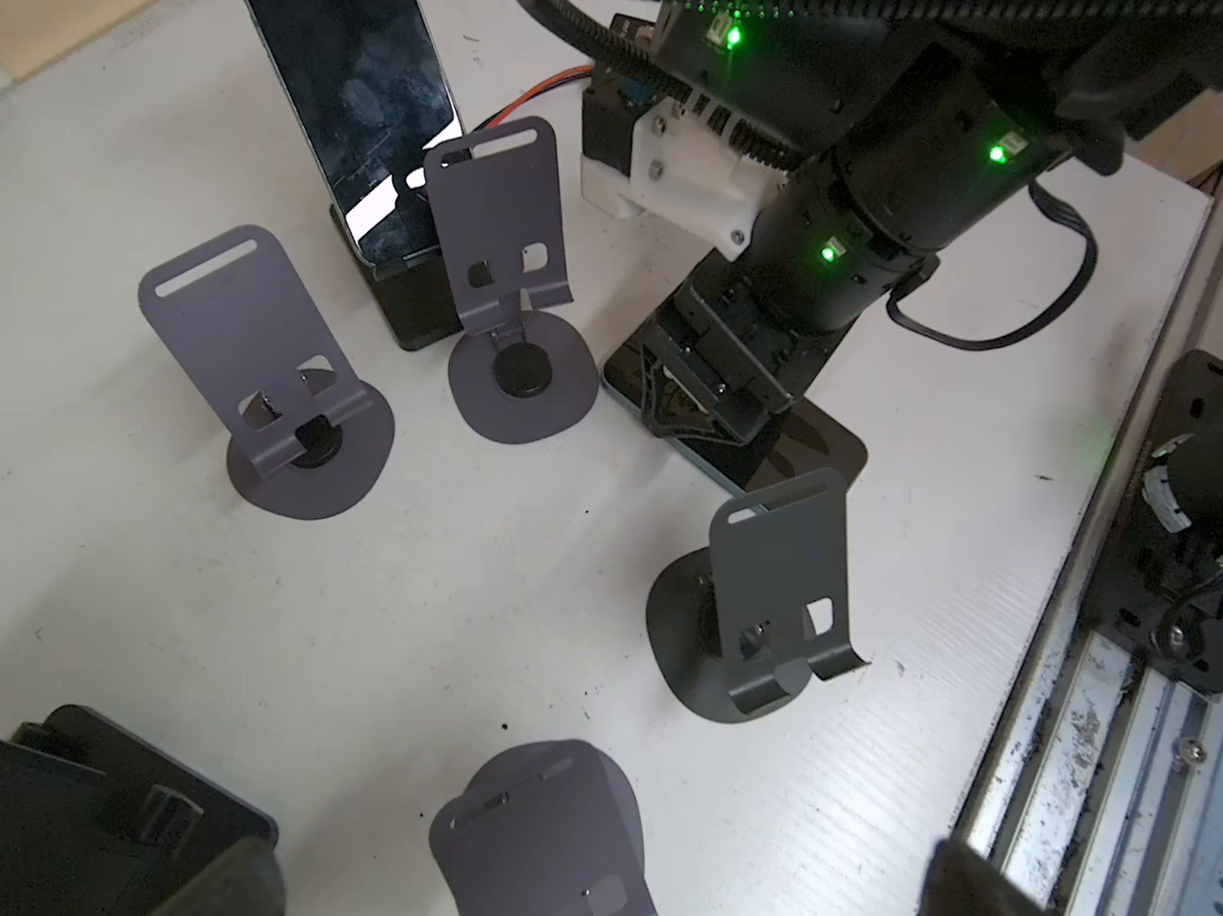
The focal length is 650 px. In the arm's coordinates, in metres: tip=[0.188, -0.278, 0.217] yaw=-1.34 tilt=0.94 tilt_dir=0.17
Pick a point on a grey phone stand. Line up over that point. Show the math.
Grey phone stand: at (540, 842)
Spot straight below the gripper: (575, 863)
Error right in the picture ≈ -0.011 m
Error up in the picture ≈ 0.006 m
Picture right, in the arm's axes = (cos(yaw), sin(yaw)) = (cos(-1.34), sin(-1.34)) = (0.229, -0.973)
Picture up, in the arm's axes = (-sin(yaw), cos(yaw)) = (0.973, 0.229)
Move = error right * picture right + error up * picture up = -0.011 * (0.229, -0.973) + 0.006 * (0.973, 0.229) = (0.003, 0.012) m
Goal = tip + move = (0.188, -0.278) + (0.003, 0.012) = (0.191, -0.266) m
Distance to move = sqrt(0.003^2 + 0.012^2) = 0.012 m
Lined up already (within 0.02 m)? 0.012 < 0.02, so yes
